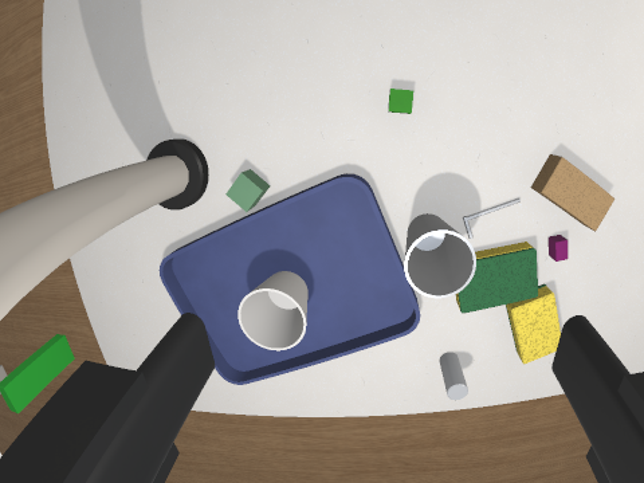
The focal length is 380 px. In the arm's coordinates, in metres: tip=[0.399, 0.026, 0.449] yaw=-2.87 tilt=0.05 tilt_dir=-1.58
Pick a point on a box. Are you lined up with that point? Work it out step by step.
Box: at (573, 192)
Spot straight below the gripper: (380, 178)
Gap right in the picture ≈ 0.230 m
Gap up in the picture ≈ -0.006 m
Picture right, in the arm's axes = (cos(yaw), sin(yaw)) = (cos(-2.87), sin(-2.87)) = (-0.963, -0.268)
Picture up, in the arm's axes = (-sin(yaw), cos(yaw)) = (0.268, -0.963)
Move = gap right × picture right + gap up × picture up = 0.230 × (-0.963, -0.268) + (-0.006) × (0.268, -0.963) = (-0.223, -0.056) m
Goal = tip + move = (0.399, 0.026) + (-0.223, -0.056) = (0.176, -0.030) m
Length of the move = √((-0.223)² + (-0.056)²) = 0.230 m
Lined up (within 0.02 m)? 0.230 ≥ 0.02, so no
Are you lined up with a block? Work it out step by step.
Block: at (400, 101)
Spot straight below the gripper: (380, 178)
Gap right in the picture ≈ 0.022 m
Gap up in the picture ≈ 0.088 m
Picture right, in the arm's axes = (cos(yaw), sin(yaw)) = (cos(-2.87), sin(-2.87)) = (-0.963, -0.268)
Picture up, in the arm's axes = (-sin(yaw), cos(yaw)) = (0.268, -0.963)
Move = gap right × picture right + gap up × picture up = 0.022 × (-0.963, -0.268) + 0.088 × (0.268, -0.963) = (0.002, -0.091) m
Goal = tip + move = (0.399, 0.026) + (0.002, -0.091) = (0.401, -0.065) m
Length of the move = √(0.002² + (-0.091)²) = 0.091 m
Lined up (within 0.02 m)? 0.091 ≥ 0.02, so no
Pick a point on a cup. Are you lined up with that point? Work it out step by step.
Cup: at (438, 258)
Spot straight below the gripper: (380, 178)
Gap right in the picture ≈ 0.067 m
Gap up in the picture ≈ -0.089 m
Picture right, in the arm's axes = (cos(yaw), sin(yaw)) = (cos(-2.87), sin(-2.87)) = (-0.963, -0.268)
Picture up, in the arm's axes = (-sin(yaw), cos(yaw)) = (0.268, -0.963)
Move = gap right × picture right + gap up × picture up = 0.067 × (-0.963, -0.268) + (-0.089) × (0.268, -0.963) = (-0.088, 0.068) m
Goal = tip + move = (0.399, 0.026) + (-0.088, 0.068) = (0.311, 0.094) m
Length of the move = √((-0.088)² + 0.068²) = 0.111 m
Lined up (within 0.02 m)? 0.111 ≥ 0.02, so no
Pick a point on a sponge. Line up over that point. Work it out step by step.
Sponge: at (501, 278)
Spot straight below the gripper: (380, 178)
Gap right in the picture ≈ 0.147 m
Gap up in the picture ≈ -0.116 m
Picture right, in the arm's axes = (cos(yaw), sin(yaw)) = (cos(-2.87), sin(-2.87)) = (-0.963, -0.268)
Picture up, in the arm's axes = (-sin(yaw), cos(yaw)) = (0.268, -0.963)
Move = gap right × picture right + gap up × picture up = 0.147 × (-0.963, -0.268) + (-0.116) × (0.268, -0.963) = (-0.173, 0.072) m
Goal = tip + move = (0.399, 0.026) + (-0.173, 0.072) = (0.226, 0.098) m
Length of the move = √((-0.173)² + 0.072²) = 0.187 m
Lined up before moving (within 0.02 m)? 0.187 ≥ 0.02, so no
